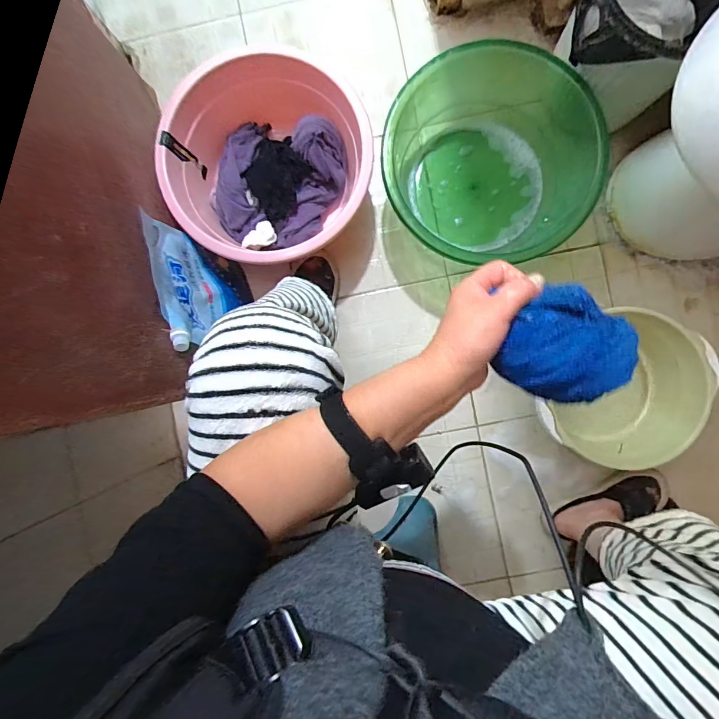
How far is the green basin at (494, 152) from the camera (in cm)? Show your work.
Opposite edges: (381, 152), (609, 152)
Physical size ≈ 40.6 cm
Size in the image = 609 - 381 = 228 px
Focal length ≈ 410 px
Depth = focal length · physical size / size in the image = 410 · 40.6 / 228 = 73.0 cm
